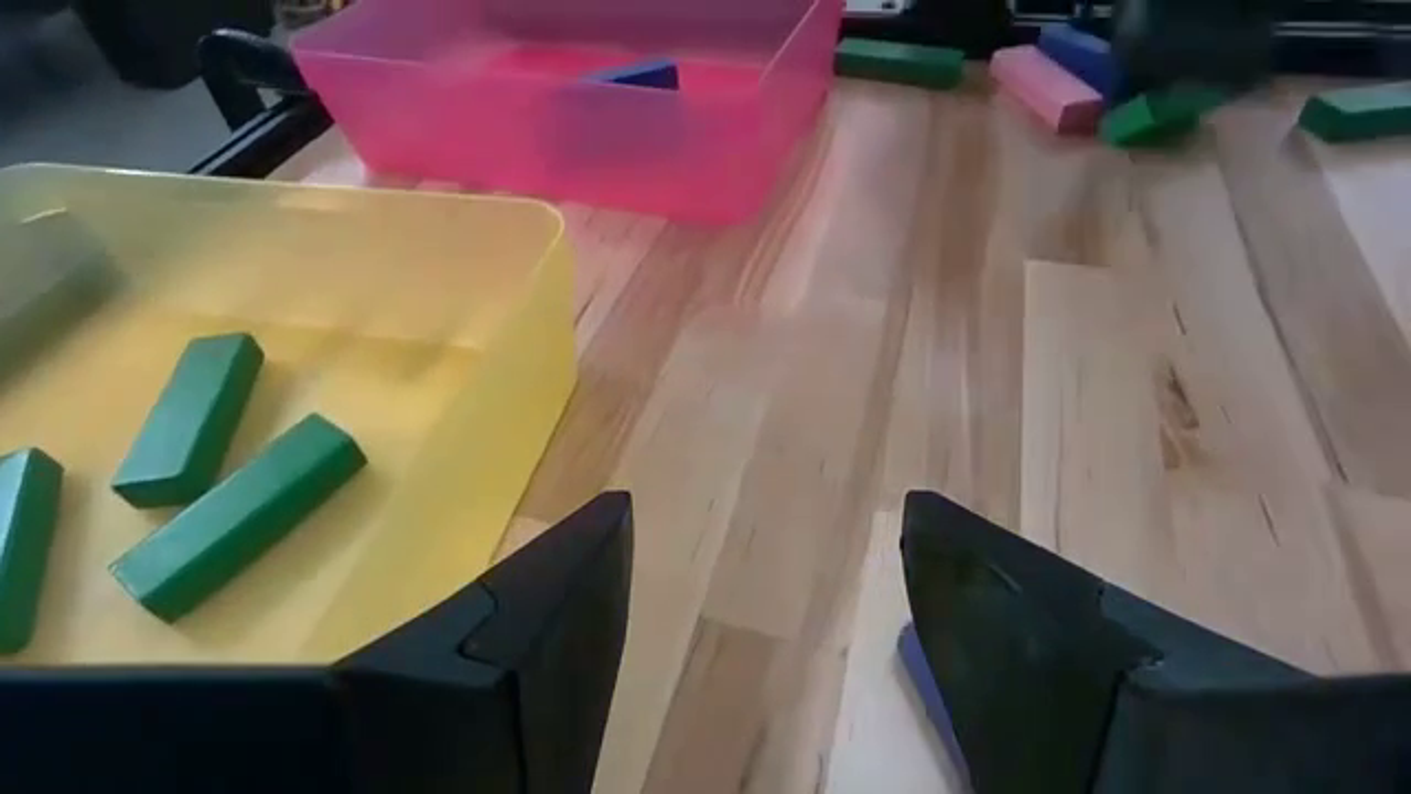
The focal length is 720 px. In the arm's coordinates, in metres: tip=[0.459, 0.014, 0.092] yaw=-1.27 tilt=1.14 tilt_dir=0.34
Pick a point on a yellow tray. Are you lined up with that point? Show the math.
Yellow tray: at (393, 287)
Spot straight below the gripper: (782, 760)
Error right in the picture ~ -0.141 m
Error up in the picture ~ 0.168 m
Picture right, in the arm's axes = (cos(yaw), sin(yaw)) = (cos(-1.27), sin(-1.27)) = (0.296, -0.955)
Picture up, in the arm's axes = (-sin(yaw), cos(yaw)) = (0.955, 0.296)
Move = error right * picture right + error up * picture up = -0.141 * (0.296, -0.955) + 0.168 * (0.955, 0.296) = (0.119, 0.184) m
New position = tip + move = (0.459, 0.014) + (0.119, 0.184) = (0.578, 0.198) m
Distance to move = sqrt(0.119**2 + 0.184**2) = 0.219 m
Lined up (within 0.02 m)? 0.219 >= 0.02, so no
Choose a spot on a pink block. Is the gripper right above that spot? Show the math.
Pink block: at (1054, 95)
Spot straight below the gripper: (782, 760)
Error right in the picture ~ 0.164 m
Error up in the picture ~ 0.313 m
Picture right, in the arm's axes = (cos(yaw), sin(yaw)) = (cos(-1.27), sin(-1.27)) = (0.296, -0.955)
Picture up, in the arm's axes = (-sin(yaw), cos(yaw)) = (0.955, 0.296)
Move = error right * picture right + error up * picture up = 0.164 * (0.296, -0.955) + 0.313 * (0.955, 0.296) = (0.347, -0.064) m
New position = tip + move = (0.459, 0.014) + (0.347, -0.064) = (0.806, -0.050) m
Distance to move = sqrt(0.347**2 + (-0.064)**2) = 0.353 m
Lined up (within 0.02 m)? 0.353 >= 0.02, so no
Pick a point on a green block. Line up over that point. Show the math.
Green block: at (179, 565)
Spot straight below the gripper: (782, 760)
Error right in the picture ~ -0.177 m
Error up in the picture ~ 0.052 m
Picture right, in the arm's axes = (cos(yaw), sin(yaw)) = (cos(-1.27), sin(-1.27)) = (0.296, -0.955)
Picture up, in the arm's axes = (-sin(yaw), cos(yaw)) = (0.955, 0.296)
Move = error right * picture right + error up * picture up = -0.177 * (0.296, -0.955) + 0.052 * (0.955, 0.296) = (-0.003, 0.184) m
New position = tip + move = (0.459, 0.014) + (-0.003, 0.184) = (0.456, 0.198) m
Distance to move = sqrt((-0.003)**2 + 0.184**2) = 0.184 m
Lined up before the move (within 0.02 m)? 0.184 >= 0.02, so no
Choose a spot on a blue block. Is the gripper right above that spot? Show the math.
Blue block: at (1074, 47)
Spot straight below the gripper: (782, 760)
Error right in the picture ~ 0.187 m
Error up in the picture ~ 0.353 m
Picture right, in the arm's axes = (cos(yaw), sin(yaw)) = (cos(-1.27), sin(-1.27)) = (0.296, -0.955)
Picture up, in the arm's axes = (-sin(yaw), cos(yaw)) = (0.955, 0.296)
Move = error right * picture right + error up * picture up = 0.187 * (0.296, -0.955) + 0.353 * (0.955, 0.296) = (0.392, -0.074) m
New position = tip + move = (0.459, 0.014) + (0.392, -0.074) = (0.851, -0.060) m
Distance to move = sqrt(0.392**2 + (-0.074)**2) = 0.399 m
Lined up (within 0.02 m)? 0.399 >= 0.02, so no
